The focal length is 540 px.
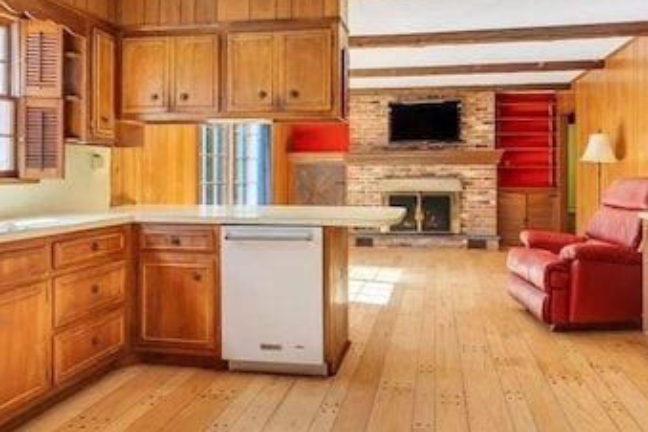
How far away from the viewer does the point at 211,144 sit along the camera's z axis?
665 cm

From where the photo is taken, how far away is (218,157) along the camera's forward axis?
22.1ft

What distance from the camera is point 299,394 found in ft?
9.59

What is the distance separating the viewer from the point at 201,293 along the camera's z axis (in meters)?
3.28

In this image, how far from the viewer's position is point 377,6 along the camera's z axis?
4146mm

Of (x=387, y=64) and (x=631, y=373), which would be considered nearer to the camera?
(x=631, y=373)

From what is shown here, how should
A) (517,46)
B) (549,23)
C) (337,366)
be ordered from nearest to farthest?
(337,366), (549,23), (517,46)

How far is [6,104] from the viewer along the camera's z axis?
3222 millimetres

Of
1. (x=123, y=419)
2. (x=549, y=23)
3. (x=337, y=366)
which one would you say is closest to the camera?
(x=123, y=419)

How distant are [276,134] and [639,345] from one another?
17.3ft

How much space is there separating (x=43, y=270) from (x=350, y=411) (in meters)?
1.61

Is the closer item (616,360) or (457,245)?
(616,360)

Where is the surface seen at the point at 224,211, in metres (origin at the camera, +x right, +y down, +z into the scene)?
(-0.63, -0.04, 3.54)

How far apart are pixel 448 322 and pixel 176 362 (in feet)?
6.51

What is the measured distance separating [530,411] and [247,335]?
155 centimetres

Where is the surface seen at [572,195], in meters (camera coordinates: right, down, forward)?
(3.81, -0.33, 8.16)

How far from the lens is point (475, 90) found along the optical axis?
7902mm

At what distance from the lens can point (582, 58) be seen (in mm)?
6100

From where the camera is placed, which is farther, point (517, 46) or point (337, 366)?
point (517, 46)

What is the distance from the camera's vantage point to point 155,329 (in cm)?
338

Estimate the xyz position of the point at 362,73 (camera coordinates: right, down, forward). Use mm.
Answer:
(480, -1769, 6560)

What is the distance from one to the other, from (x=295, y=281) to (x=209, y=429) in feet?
2.88

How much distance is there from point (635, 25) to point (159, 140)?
449 centimetres
